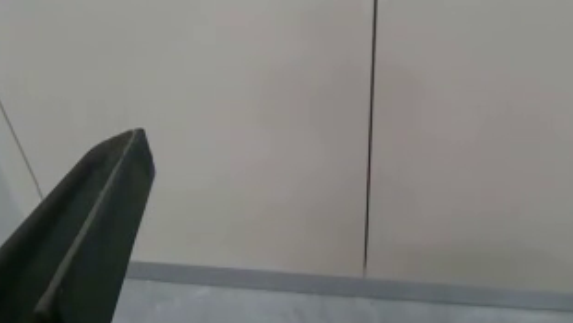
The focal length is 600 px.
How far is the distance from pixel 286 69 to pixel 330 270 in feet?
0.99

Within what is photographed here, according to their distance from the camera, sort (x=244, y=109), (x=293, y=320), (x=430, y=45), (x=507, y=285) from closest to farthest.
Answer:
1. (x=430, y=45)
2. (x=244, y=109)
3. (x=507, y=285)
4. (x=293, y=320)

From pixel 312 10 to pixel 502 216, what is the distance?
324 mm

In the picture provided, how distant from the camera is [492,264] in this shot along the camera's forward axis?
717mm

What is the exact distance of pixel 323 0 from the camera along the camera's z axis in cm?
53.2

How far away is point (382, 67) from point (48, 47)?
0.33 meters

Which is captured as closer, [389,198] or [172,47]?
[172,47]

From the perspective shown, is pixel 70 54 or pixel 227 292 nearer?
pixel 70 54

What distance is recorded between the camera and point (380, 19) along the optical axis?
53.5 cm

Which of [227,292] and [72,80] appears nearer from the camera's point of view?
[72,80]

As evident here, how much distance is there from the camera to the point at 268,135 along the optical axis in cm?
64.1

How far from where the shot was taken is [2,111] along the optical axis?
67.5cm

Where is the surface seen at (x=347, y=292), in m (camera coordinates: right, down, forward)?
(0.091, 0.193, 0.872)

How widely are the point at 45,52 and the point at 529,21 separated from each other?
0.47m

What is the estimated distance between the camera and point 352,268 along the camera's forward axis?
2.494 ft

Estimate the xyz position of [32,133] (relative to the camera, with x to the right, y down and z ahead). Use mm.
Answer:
(-284, -31, 688)

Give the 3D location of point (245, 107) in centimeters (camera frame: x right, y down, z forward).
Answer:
(-4.1, -5.5, 62.2)

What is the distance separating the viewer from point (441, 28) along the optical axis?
0.53 meters

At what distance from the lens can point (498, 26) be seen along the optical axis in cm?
51.9

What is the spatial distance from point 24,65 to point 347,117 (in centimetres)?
33.5

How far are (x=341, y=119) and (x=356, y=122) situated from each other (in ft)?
0.05

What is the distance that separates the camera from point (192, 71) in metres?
0.60

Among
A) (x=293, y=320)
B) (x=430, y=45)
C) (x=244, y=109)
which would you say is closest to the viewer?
(x=430, y=45)
